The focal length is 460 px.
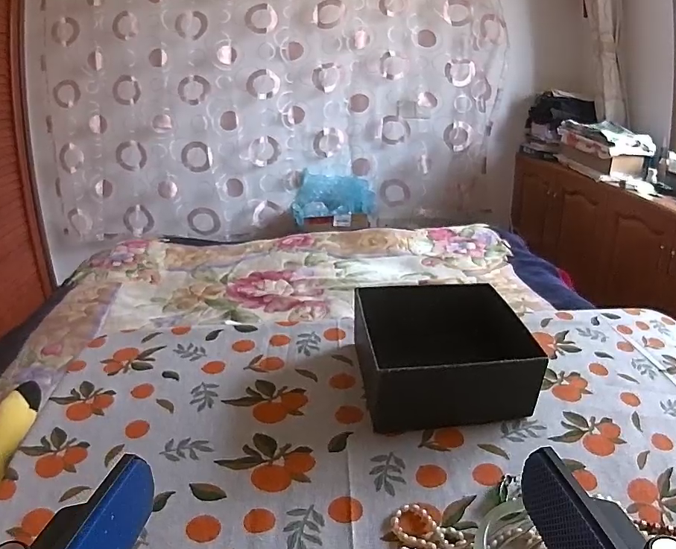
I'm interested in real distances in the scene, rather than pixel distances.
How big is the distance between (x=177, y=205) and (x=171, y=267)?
870 mm

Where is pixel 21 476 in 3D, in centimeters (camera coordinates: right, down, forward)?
(-23.6, 14.1, 25.5)

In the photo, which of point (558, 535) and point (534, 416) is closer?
point (558, 535)

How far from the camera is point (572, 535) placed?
0.247 ft

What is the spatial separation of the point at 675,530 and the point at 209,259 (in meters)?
1.399

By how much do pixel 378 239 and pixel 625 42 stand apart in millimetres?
1689

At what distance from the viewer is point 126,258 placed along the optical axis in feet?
4.440

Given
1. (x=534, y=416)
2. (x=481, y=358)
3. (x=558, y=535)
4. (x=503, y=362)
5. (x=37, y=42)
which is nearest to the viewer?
(x=558, y=535)

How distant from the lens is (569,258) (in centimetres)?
191.5

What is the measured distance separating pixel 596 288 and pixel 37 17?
287.8 cm

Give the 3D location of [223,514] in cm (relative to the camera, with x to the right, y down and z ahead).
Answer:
(-7.1, 14.4, 24.5)

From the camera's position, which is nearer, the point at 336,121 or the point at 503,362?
the point at 503,362

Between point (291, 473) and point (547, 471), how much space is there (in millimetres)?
219

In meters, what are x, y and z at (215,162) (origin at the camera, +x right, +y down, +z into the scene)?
(-0.579, -0.543, 2.085)

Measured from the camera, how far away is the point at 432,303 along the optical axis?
0.407m

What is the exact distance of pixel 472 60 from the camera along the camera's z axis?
2.051 m

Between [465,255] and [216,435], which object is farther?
[465,255]

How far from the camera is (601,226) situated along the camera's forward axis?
167.7 cm

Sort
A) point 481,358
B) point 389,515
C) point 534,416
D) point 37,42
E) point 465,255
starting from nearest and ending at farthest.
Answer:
point 389,515 → point 534,416 → point 481,358 → point 465,255 → point 37,42

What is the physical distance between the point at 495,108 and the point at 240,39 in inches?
50.98

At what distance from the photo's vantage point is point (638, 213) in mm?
1441

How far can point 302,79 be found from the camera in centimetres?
201.9

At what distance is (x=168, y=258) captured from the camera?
140.0 centimetres
